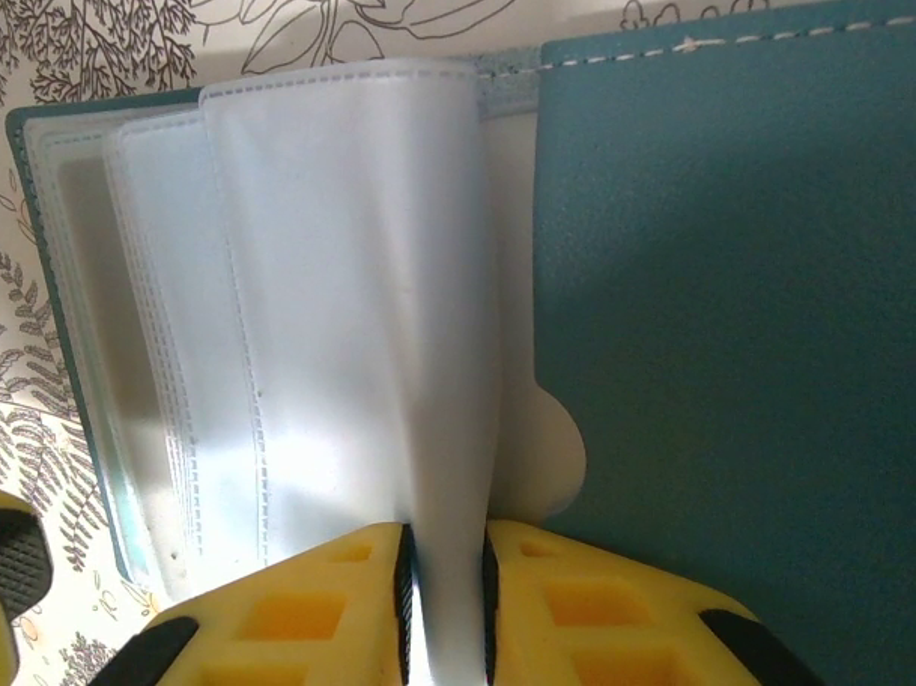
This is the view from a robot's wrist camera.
### I'd like the distance from the camera to the teal cover at <727, 175>. Tell me briefly.
Estimated at 6.1 centimetres.

### to point at the teal cover at <727, 175> how must the gripper move in left right and up down
Answer in a sentence.
Adjust 2.9 centimetres to the right and 6.0 centimetres up.

